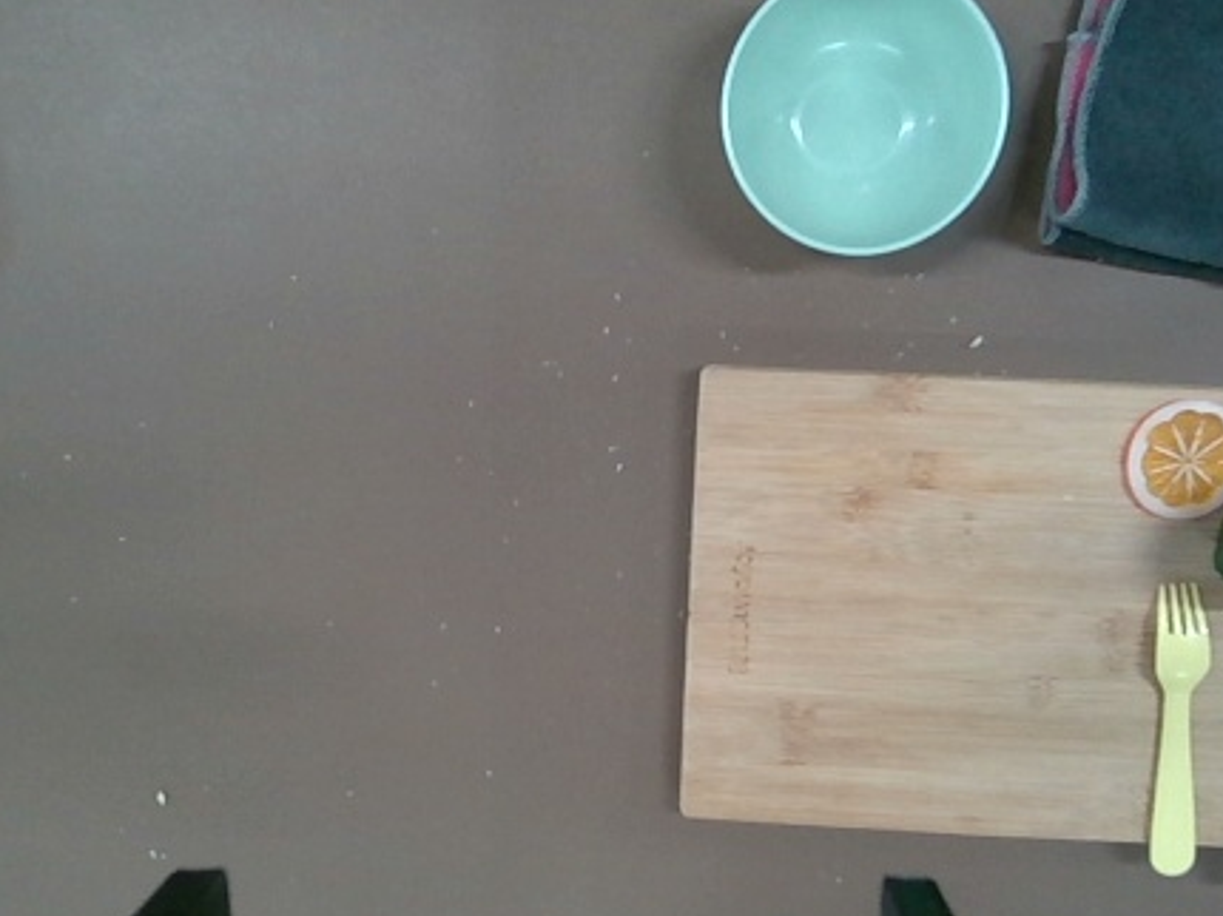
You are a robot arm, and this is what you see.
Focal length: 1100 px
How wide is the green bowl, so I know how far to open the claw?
about 11.9 cm
